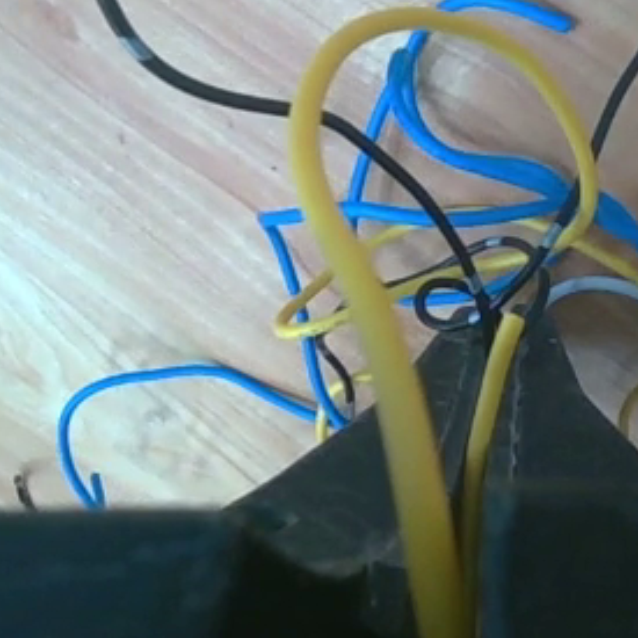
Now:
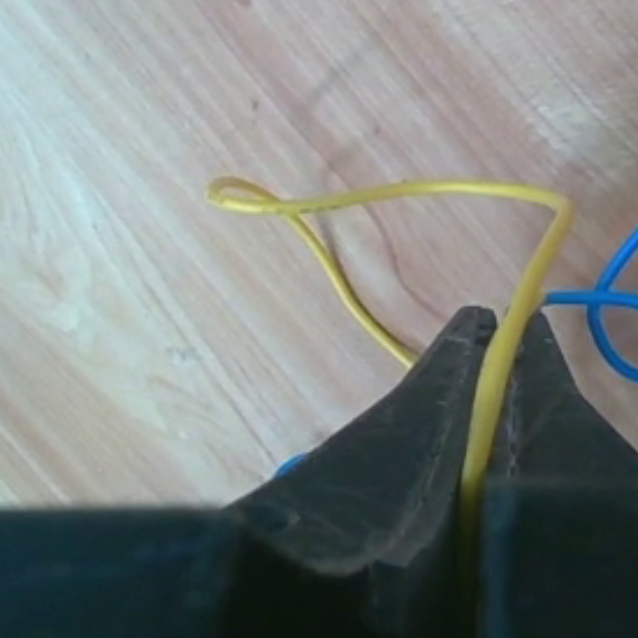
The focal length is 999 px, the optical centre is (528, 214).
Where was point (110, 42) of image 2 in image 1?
out of view
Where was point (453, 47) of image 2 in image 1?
[261, 10]
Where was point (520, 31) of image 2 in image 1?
out of view
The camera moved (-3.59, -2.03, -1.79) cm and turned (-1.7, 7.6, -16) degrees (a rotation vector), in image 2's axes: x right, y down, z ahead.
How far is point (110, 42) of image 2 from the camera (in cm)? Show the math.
Match in image 1: out of view, so can't triangulate
Estimated depth ≈ 18.4 cm
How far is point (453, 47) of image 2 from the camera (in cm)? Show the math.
Match in image 1: (261, 10)
Lens distortion: small
With the camera's turn undone = (261, 10) rotated by (1.7, -7.6, 16) degrees = (188, -118)
Shift in x = 188 − 453 = -265 px
Pixels from centre = 188 − 528 = -340 px
Depth = (focal length × move right − pixels from centre × move ahead) ÷ shift = (999 × (-3.59) − (-340) × (-1.79)) ÷ (-265) = (-3586.41 − 608.6) ÷ (-265) = -4195.01 ÷ (-265) = 15.8 cm
